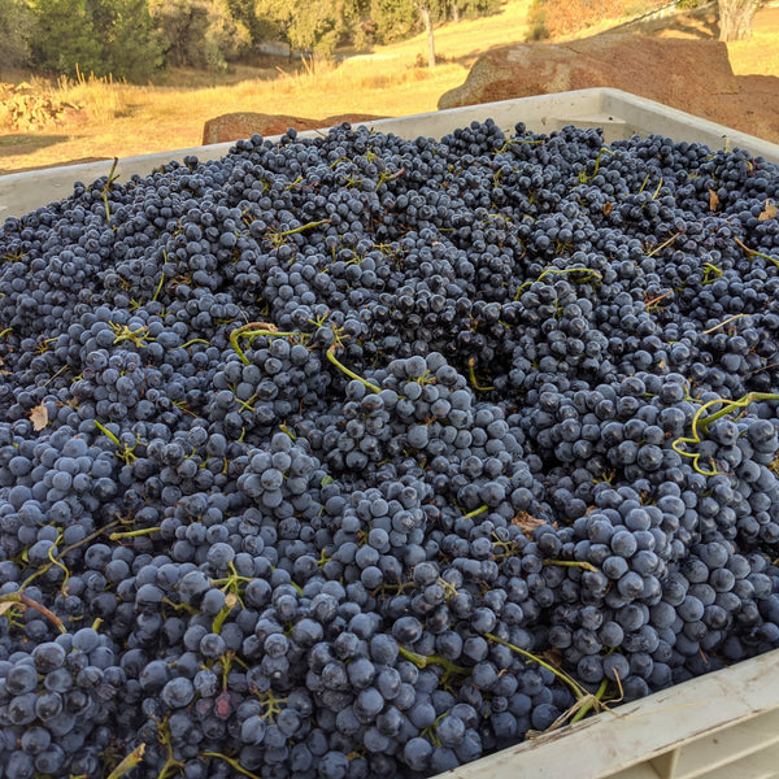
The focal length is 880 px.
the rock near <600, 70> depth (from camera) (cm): 421
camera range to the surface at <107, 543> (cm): 211
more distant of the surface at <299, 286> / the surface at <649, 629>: surface at <299, 286>
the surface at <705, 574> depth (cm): 202
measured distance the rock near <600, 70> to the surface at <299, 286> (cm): 256
